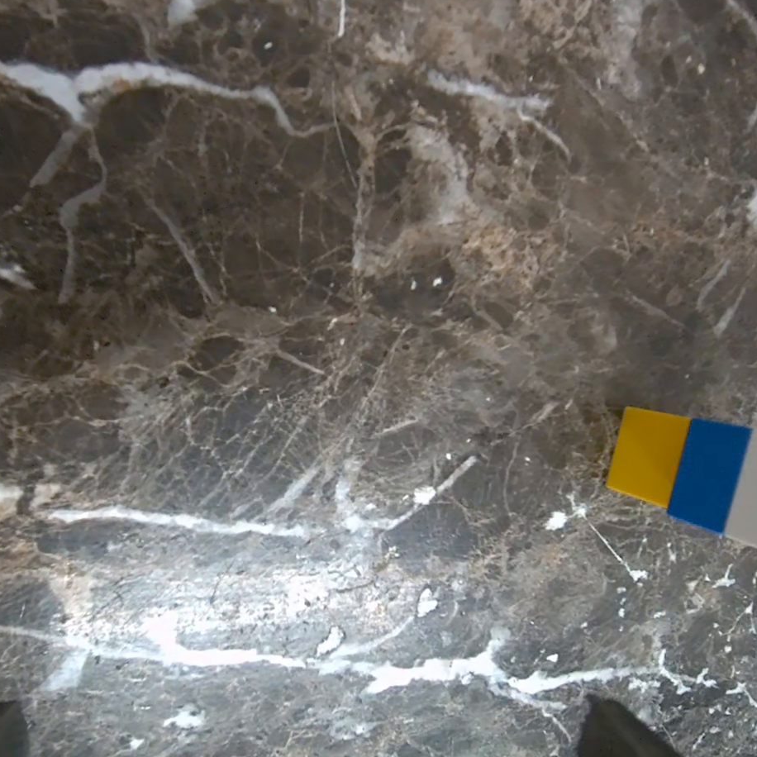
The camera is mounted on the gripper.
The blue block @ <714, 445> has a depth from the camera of 18 centimeters.
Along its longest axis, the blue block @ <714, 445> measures 3 centimeters.
